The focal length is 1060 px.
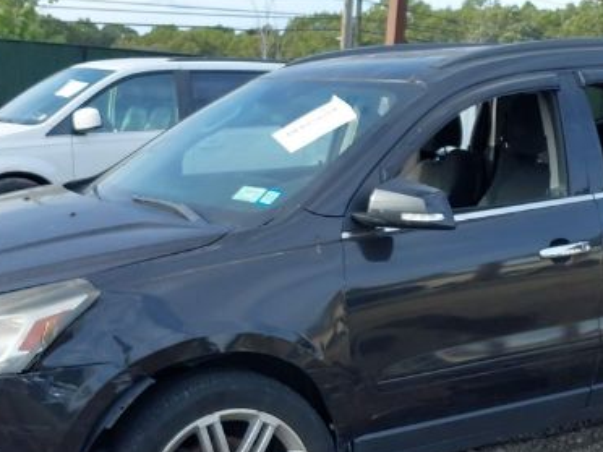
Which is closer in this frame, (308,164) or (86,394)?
(86,394)

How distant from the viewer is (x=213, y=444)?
136 inches

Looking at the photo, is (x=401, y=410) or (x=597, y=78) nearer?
(x=401, y=410)

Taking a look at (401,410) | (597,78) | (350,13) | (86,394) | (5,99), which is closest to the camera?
(86,394)

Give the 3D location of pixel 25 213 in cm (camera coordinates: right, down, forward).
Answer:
(-107, -5, 415)

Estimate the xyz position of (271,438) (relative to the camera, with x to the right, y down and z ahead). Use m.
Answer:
(-0.10, 0.73, 3.58)

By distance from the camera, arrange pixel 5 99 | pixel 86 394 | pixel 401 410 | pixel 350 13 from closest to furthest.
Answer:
pixel 86 394, pixel 401 410, pixel 5 99, pixel 350 13

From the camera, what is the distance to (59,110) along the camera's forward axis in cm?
1023

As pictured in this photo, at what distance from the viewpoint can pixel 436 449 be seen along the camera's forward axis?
4037 millimetres

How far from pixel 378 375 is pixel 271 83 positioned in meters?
1.70

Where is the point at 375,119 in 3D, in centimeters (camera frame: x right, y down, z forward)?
(29, -41, 410)

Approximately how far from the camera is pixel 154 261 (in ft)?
11.4

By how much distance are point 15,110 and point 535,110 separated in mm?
7324

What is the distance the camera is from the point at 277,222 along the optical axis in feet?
12.2

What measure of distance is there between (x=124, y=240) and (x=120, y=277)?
10.7 inches

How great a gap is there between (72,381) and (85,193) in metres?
1.51

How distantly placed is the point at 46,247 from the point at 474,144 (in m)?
1.95

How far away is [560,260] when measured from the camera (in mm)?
4198

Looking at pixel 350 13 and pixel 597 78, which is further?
pixel 350 13

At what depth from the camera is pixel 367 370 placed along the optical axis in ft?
12.3

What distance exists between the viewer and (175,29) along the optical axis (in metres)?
48.9

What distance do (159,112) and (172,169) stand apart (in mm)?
6087

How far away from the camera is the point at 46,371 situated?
3195 mm
